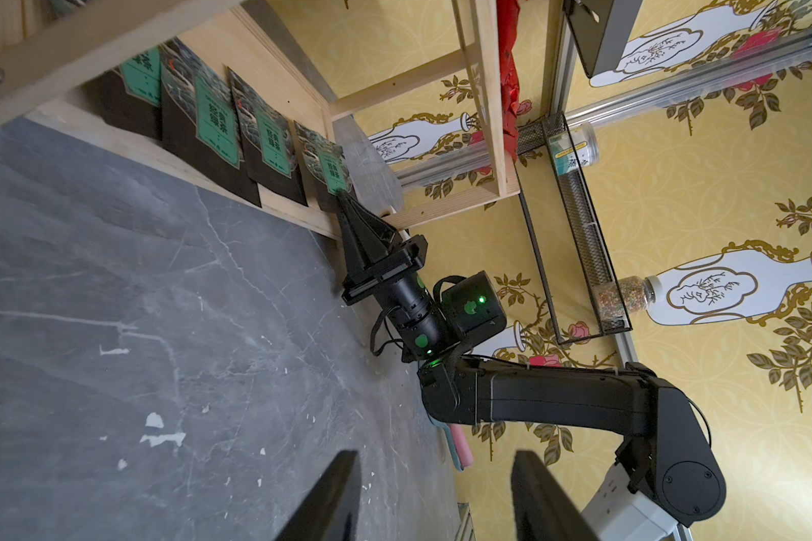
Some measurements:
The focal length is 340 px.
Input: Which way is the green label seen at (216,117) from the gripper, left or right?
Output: Left.
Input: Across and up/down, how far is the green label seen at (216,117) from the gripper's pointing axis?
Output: Left by 14.7 centimetres; up by 7.4 centimetres.
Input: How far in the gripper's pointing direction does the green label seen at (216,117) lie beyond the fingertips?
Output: 19.3 centimetres.
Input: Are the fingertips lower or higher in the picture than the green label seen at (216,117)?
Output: Lower.
